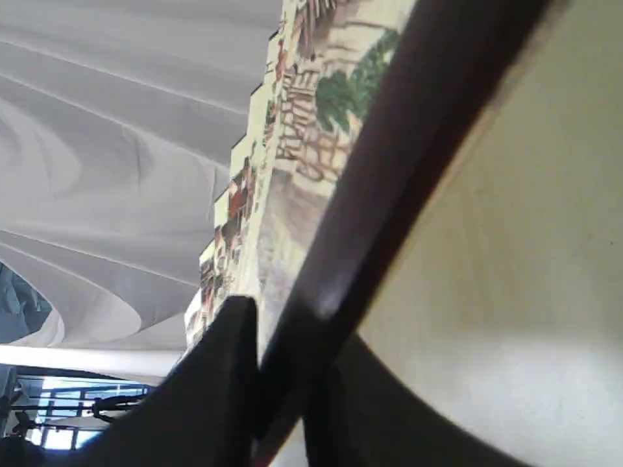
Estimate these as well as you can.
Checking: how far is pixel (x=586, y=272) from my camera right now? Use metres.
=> 0.179
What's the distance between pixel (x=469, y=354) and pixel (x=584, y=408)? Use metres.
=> 0.060
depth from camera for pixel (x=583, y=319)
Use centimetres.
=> 17.8
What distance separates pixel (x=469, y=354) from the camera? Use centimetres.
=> 23.1
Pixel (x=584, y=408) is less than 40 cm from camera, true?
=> Yes.
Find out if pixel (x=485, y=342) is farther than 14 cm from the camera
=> Yes.
